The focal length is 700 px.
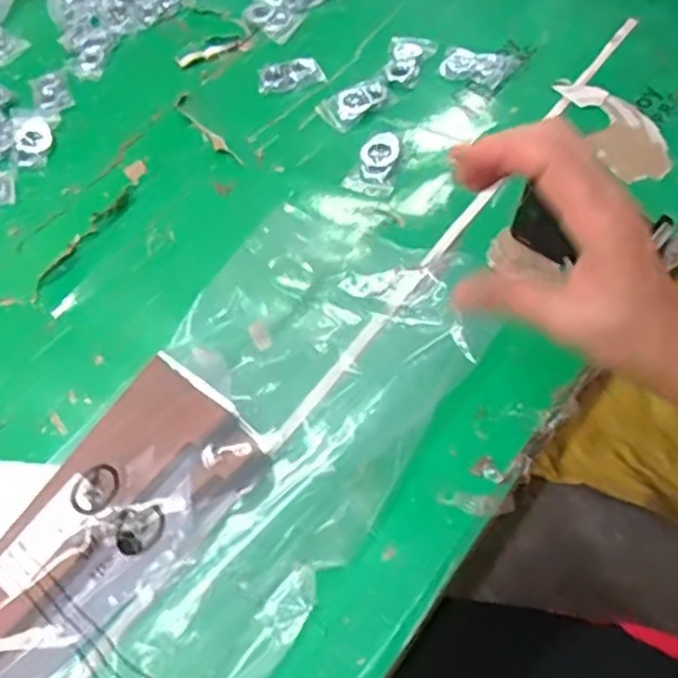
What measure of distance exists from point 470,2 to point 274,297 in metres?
0.406

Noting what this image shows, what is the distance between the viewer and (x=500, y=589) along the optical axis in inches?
42.55

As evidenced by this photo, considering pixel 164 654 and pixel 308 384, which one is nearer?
pixel 164 654

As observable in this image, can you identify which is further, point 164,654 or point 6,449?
point 6,449

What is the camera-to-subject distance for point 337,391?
50.6cm

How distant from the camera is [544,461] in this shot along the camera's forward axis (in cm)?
103.8

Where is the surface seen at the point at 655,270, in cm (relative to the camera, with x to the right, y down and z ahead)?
(15.0, -3.2, 33.1)

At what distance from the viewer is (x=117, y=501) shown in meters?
0.437

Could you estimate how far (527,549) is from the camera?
1078 millimetres

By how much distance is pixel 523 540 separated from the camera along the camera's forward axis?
108.1 centimetres

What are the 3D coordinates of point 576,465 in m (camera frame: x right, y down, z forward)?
(0.337, 0.180, 0.991)

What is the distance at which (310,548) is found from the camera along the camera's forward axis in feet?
1.532

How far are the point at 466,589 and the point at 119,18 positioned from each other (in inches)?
36.80

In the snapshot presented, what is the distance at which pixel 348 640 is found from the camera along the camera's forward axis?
44.1 cm

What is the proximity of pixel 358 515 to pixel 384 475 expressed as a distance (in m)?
0.032

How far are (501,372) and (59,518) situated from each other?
0.314 m

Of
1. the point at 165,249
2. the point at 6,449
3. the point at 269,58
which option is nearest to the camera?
the point at 6,449

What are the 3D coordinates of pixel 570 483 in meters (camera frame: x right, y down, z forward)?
(0.349, 0.218, 1.051)

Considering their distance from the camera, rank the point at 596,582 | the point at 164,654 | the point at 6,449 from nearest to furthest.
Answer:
1. the point at 164,654
2. the point at 6,449
3. the point at 596,582

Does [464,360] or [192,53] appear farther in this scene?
[192,53]

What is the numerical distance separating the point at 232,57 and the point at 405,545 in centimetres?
53.2

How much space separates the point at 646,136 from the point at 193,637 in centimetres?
54.9

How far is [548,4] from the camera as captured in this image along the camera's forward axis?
0.711 m
